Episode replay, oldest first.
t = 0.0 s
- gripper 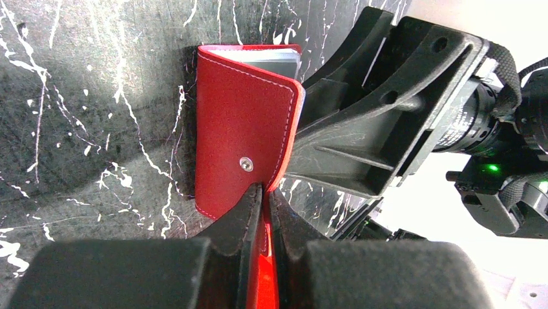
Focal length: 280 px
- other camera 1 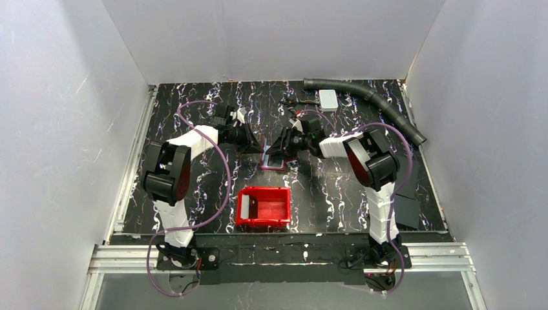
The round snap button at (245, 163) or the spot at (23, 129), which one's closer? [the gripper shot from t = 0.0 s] The spot at (23, 129), by the look of it.
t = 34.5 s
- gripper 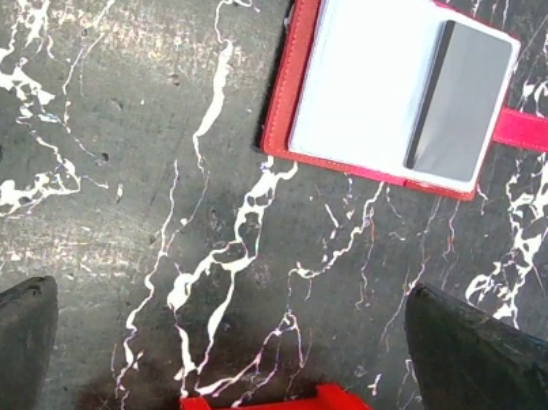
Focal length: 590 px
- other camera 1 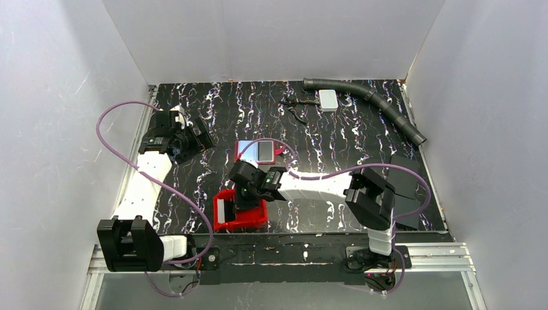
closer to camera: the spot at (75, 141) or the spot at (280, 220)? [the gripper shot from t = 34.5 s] Going with the spot at (75, 141).
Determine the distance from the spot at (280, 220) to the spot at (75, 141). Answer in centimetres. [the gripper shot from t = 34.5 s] About 11.9 cm, straight-line.
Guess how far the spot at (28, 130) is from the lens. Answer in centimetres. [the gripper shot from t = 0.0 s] Maybe 11.0 cm.
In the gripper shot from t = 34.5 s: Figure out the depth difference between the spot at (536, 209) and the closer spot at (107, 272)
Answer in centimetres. About 13.6 cm further away.
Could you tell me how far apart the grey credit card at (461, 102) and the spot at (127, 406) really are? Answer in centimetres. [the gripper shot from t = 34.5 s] About 25.6 cm apart.
